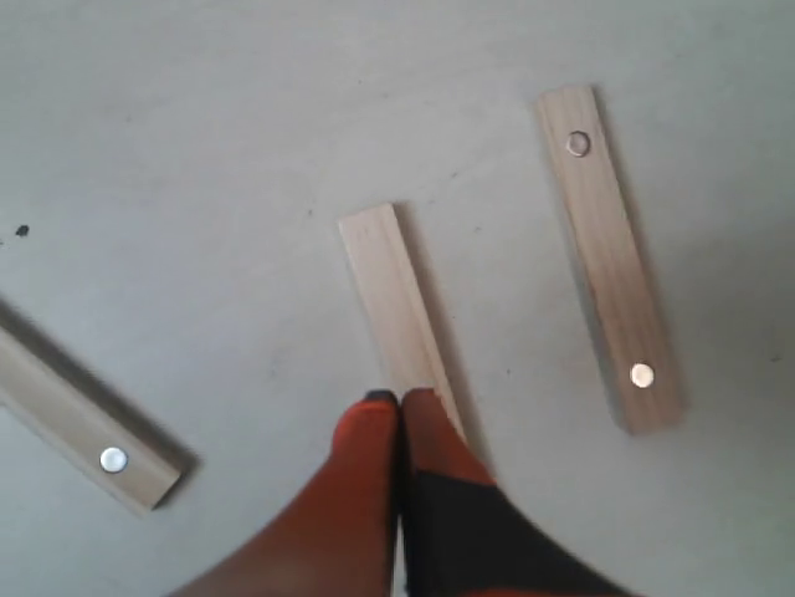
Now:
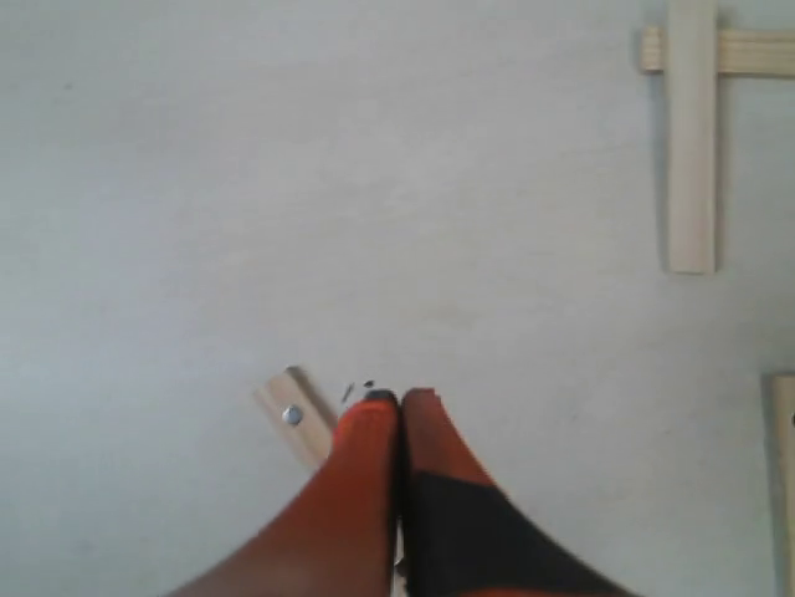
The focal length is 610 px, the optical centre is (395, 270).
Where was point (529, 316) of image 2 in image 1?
[228, 81]
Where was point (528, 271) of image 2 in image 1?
[213, 21]
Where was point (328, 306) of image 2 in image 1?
out of view
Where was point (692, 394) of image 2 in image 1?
[456, 138]
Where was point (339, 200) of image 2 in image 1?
out of view
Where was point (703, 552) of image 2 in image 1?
[509, 329]
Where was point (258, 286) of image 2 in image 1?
out of view
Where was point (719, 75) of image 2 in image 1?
out of view
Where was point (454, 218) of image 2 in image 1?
out of view
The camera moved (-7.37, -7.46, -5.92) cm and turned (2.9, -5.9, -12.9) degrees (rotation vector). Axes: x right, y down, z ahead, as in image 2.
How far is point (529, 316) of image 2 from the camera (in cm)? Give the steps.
Same point in image 1: (228, 81)
Lens distortion: small
Corrected for the turn = (228, 81) rotated by (-2.9, 5.9, 12.9) degrees = (336, 93)
Disparity in y = 93 - 316 = -223 px
Pixels from centre = 93 - 270 = -177 px
Depth = (focal length * move down - pixels from centre * move ahead) / disparity = (610 * (-7.46) - (-177) * (-5.92)) / (-223) = (-4550.6 - 1047.84) / (-223) = -5598.44 / (-223) = 25.1 cm
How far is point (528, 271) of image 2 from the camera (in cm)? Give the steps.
Same point in image 1: (213, 21)
Lens distortion: small
Corrected for the turn = (213, 21) rotated by (-2.9, 5.9, 12.9) degrees = (336, 35)
Disparity in y = 35 - 271 = -236 px
Pixels from centre = 35 - 270 = -235 px
Depth = (focal length * move down - pixels from centre * move ahead) / disparity = (610 * (-7.46) - (-235) * (-5.92)) / (-236) = (-4550.6 - 1391.2) / (-236) = -5941.8 / (-236) = 25.2 cm
